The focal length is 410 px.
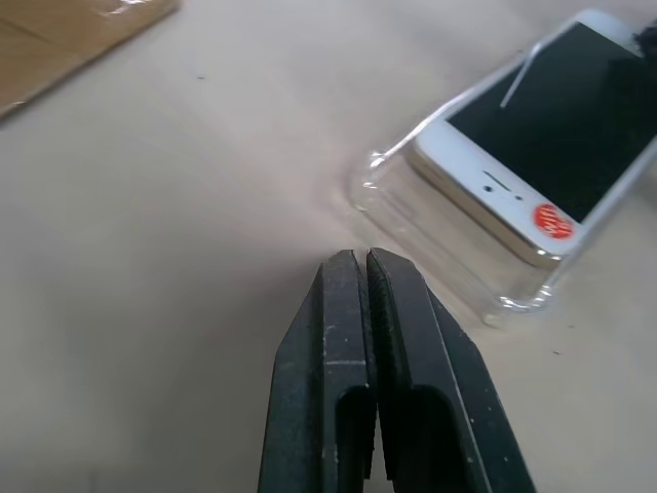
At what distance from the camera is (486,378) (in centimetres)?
6.1

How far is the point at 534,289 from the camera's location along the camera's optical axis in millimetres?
110

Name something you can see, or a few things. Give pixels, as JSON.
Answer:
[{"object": "clear plastic phone case", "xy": [441, 263]}]

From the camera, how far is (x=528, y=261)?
0.370 ft

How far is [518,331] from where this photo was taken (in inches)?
4.09

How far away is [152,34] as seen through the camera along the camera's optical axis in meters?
0.14

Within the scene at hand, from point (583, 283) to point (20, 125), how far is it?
0.538 ft

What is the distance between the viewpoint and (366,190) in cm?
11.8

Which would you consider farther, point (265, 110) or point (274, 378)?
point (265, 110)

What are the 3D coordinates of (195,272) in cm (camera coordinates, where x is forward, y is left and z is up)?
(9.8, 3.2, -0.6)

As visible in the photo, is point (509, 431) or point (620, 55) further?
point (620, 55)

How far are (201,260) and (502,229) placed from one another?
0.269ft

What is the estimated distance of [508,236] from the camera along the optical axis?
113mm

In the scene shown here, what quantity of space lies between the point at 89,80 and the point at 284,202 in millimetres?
73

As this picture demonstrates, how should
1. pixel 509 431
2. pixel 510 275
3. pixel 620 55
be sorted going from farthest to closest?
pixel 620 55
pixel 510 275
pixel 509 431

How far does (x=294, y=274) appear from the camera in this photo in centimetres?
10.2

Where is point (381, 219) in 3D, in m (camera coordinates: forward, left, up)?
(0.115, -0.015, 0.008)
